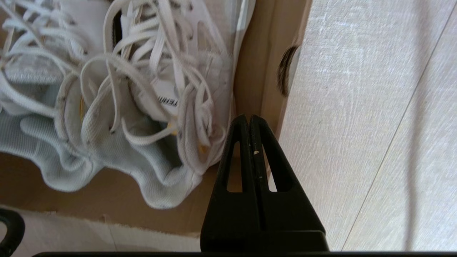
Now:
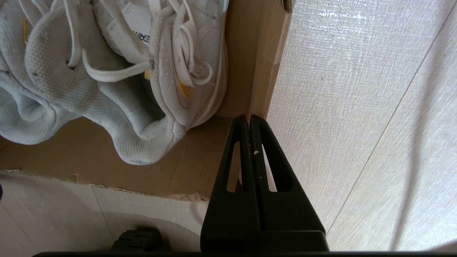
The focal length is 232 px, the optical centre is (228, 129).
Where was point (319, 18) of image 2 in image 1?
[314, 73]
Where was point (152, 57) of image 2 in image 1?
[180, 128]
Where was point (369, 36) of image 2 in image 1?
[358, 87]
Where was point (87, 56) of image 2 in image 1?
[125, 123]
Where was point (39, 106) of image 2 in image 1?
[78, 158]
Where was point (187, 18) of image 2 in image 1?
[207, 95]
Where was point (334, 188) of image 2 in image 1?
[338, 220]
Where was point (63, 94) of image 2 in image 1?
[106, 154]
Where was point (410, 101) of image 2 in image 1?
[401, 140]
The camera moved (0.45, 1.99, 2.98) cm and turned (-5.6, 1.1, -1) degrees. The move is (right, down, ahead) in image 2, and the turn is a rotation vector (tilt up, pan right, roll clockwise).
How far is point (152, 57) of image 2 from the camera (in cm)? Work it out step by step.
Same point in image 1: (180, 128)
Lens distortion: small
Corrected for the turn = (180, 128) rotated by (5.6, -1.1, 1) degrees = (175, 104)
Shift in y = 104 − 57 = 47 px
Pixels from centre = 104 − 129 = -25 px
Depth = (focal length × move down − pixels from centre × move ahead) ÷ shift = (232 × 1.99 − (-25) × 2.98) ÷ 47 = (461.68 − (-74.5)) ÷ 47 = 536.18 ÷ 47 = 11.4 cm
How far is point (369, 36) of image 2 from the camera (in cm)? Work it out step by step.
Same point in image 1: (358, 87)
Lens distortion: small
Corrected for the turn = (358, 87) rotated by (5.6, -1.1, 1) degrees = (356, 66)
Shift in y = 66 − 36 = 30 px
Pixels from centre = 66 − 129 = -63 px
Depth = (focal length × move down − pixels from centre × move ahead) ÷ shift = (232 × 1.99 − (-63) × 2.98) ÷ 30 = (461.68 − (-187.74)) ÷ 30 = 649.42 ÷ 30 = 21.6 cm
